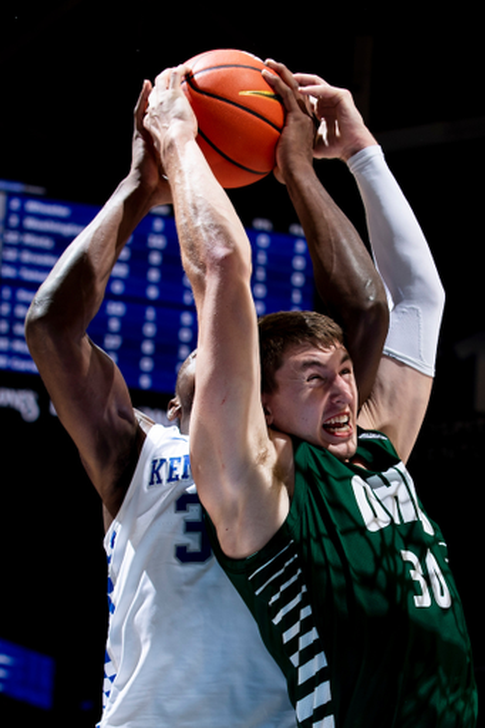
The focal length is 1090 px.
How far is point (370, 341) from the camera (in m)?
1.790
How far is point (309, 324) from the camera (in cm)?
172.2
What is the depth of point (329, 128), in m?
2.006
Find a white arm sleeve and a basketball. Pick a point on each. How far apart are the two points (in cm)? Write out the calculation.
White arm sleeve: pixel (401, 265), depth ~ 189.3 cm
Basketball: pixel (235, 115), depth ~ 182.0 cm
Gap across the image ~ 37.7 cm
Depth gap = 189.3 - 182.0 = 7.3 cm
Distance = sqrt(gap across the image**2 + depth gap**2) = sqrt(37.7**2 + 7.3**2) = 38.4 cm
